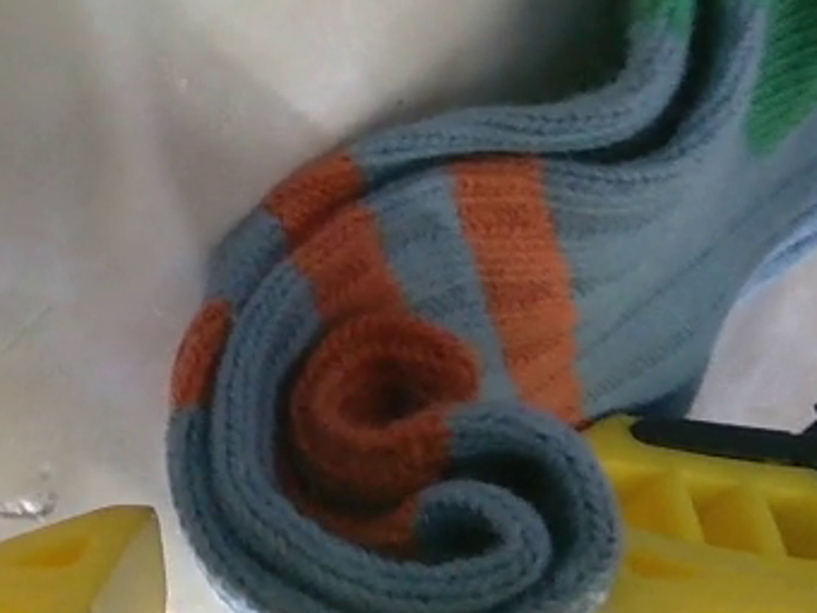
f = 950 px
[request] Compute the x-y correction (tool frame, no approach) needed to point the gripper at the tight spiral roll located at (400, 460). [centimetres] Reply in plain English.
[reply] Shift 0.4 cm to the right and 1.3 cm up.
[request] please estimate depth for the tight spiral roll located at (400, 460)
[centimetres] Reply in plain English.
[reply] That's 8.8 cm.
